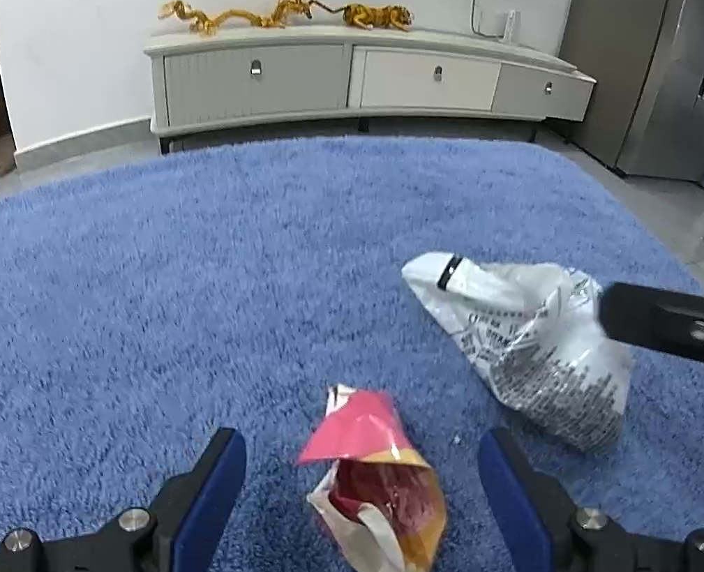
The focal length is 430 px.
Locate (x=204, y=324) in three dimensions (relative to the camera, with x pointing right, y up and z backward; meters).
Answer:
(-0.061, -0.015, -0.169)

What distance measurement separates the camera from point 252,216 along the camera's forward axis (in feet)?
0.747

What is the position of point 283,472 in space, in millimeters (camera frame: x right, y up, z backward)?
(-22, -59, -126)

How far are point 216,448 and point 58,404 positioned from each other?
0.286 ft

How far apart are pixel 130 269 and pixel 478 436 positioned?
174mm

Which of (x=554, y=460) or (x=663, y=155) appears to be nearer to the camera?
(x=554, y=460)

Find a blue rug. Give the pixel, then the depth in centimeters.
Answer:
(91, 340), 15.7 centimeters

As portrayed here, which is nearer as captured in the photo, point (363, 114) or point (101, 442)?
point (101, 442)

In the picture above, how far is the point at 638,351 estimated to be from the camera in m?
0.178

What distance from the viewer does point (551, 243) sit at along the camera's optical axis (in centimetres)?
23.9

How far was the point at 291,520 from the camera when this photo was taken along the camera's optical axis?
0.376ft

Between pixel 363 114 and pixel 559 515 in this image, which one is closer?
pixel 559 515

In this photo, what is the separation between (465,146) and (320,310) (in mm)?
218

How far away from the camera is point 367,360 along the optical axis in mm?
163

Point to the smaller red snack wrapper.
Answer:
[377,500]

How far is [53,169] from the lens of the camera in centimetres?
126.5

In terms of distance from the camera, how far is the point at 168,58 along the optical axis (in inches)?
40.40

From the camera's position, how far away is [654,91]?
133.3cm

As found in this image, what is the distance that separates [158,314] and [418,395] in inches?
4.47
